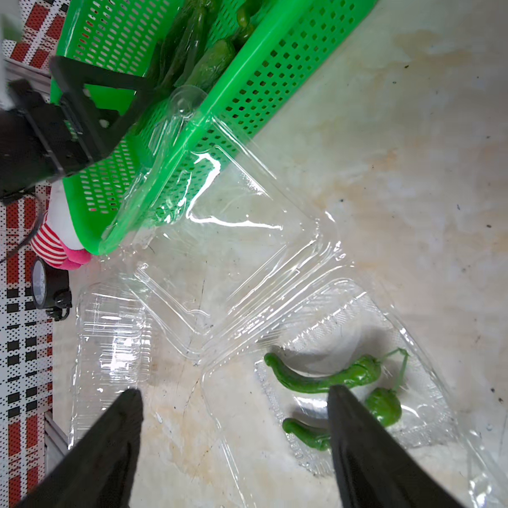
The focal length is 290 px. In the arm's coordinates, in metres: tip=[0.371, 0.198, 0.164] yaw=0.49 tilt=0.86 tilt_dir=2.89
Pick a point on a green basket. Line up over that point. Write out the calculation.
Green basket: at (114, 30)
Where the gripper would land: (367, 337)
Offset right in the picture ≈ -0.257 m
Offset up in the picture ≈ 0.316 m
Picture right, in the arm's axes = (cos(yaw), sin(yaw)) = (cos(0.49), sin(0.49)) = (0.882, 0.471)
Picture up, in the arm's axes = (-sin(yaw), cos(yaw)) = (-0.471, 0.882)
Move = offset right × picture right + offset up × picture up = -0.257 × (0.882, 0.471) + 0.316 × (-0.471, 0.882) = (-0.376, 0.158) m
New position = tip + move = (0.371, 0.198) + (-0.376, 0.158) = (-0.005, 0.356) m
Length of the move = √((-0.376)² + 0.158²) = 0.408 m
Already lined up (within 0.02 m)? 0.408 ≥ 0.02, so no
